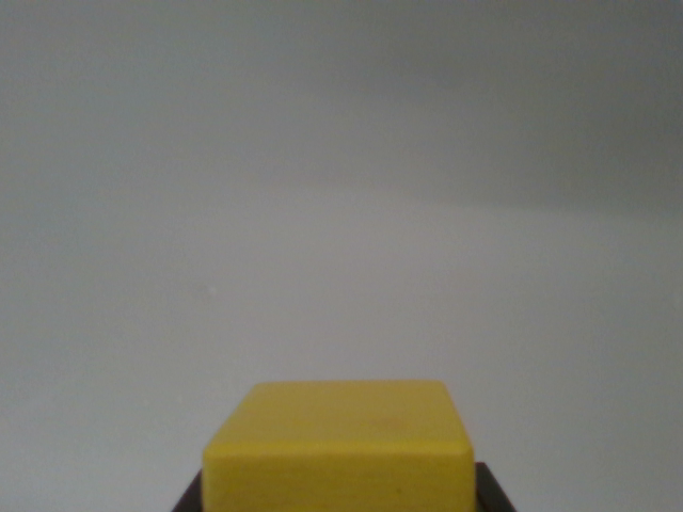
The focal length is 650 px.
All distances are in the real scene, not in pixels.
Question: Between point (245, 289) and point (240, 288), what's the distance?
Answer: roughly 0.3 cm

Question: Between point (435, 190) and point (358, 128), what's the distance?
Answer: roughly 5.0 cm

Question: Between point (140, 186) and point (289, 297), what's the distance?
Answer: roughly 9.6 cm

Question: Give me the range from the camera to point (140, 186).
Answer: Point (140, 186) sits about 33.9 cm away.

Question: What is the depth value of point (245, 289)?
Answer: I'd say 33.7 cm.

